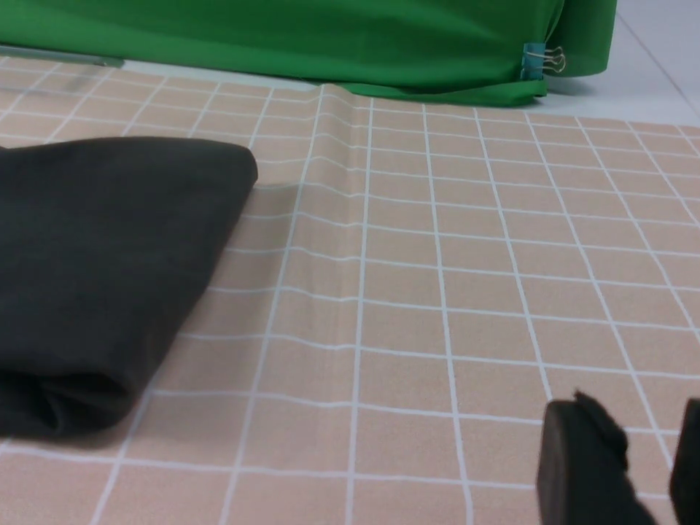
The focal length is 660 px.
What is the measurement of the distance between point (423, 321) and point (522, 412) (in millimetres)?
69

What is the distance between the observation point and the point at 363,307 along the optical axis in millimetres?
334

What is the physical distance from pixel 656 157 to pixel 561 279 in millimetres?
203

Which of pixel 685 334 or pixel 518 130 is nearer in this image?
pixel 685 334

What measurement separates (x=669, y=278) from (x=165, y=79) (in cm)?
42.2

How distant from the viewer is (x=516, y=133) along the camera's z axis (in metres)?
0.530

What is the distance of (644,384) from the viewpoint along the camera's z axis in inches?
11.87

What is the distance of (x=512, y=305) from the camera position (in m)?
0.344

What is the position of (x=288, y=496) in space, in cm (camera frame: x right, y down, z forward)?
(-2.2, 8.5, 24.0)

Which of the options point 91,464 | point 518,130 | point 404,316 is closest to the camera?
point 91,464

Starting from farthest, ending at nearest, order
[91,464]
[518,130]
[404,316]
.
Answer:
1. [518,130]
2. [404,316]
3. [91,464]

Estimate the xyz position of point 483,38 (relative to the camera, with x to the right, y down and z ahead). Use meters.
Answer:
(0.111, -0.187, 0.549)

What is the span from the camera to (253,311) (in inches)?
12.79

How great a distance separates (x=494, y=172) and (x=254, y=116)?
190 mm

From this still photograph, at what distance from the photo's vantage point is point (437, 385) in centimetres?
29.2

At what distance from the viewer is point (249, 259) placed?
359 mm

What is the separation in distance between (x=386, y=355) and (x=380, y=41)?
342 mm

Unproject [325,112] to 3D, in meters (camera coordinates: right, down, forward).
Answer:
(-0.019, -0.118, 0.523)

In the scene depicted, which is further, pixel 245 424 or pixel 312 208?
pixel 312 208

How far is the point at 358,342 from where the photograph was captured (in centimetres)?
31.2

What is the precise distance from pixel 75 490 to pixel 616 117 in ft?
1.650

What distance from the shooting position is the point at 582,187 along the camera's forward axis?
46.8cm

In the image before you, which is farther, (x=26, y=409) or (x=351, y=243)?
(x=351, y=243)
